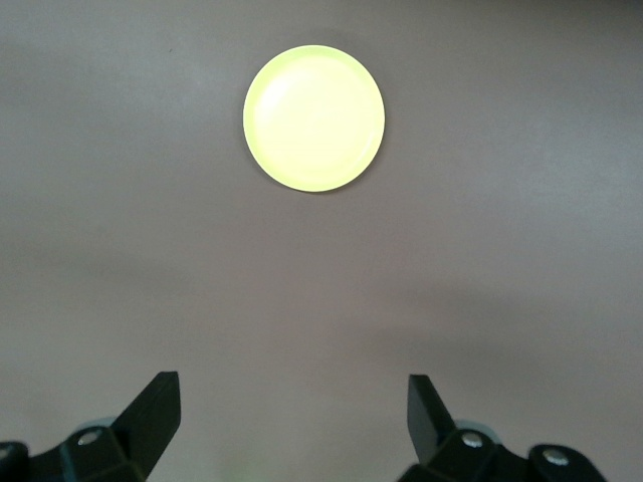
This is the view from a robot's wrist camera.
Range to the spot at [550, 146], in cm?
~51.8 centimeters
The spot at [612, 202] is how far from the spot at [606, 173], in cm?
~4.1 centimeters
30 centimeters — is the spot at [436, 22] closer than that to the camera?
No
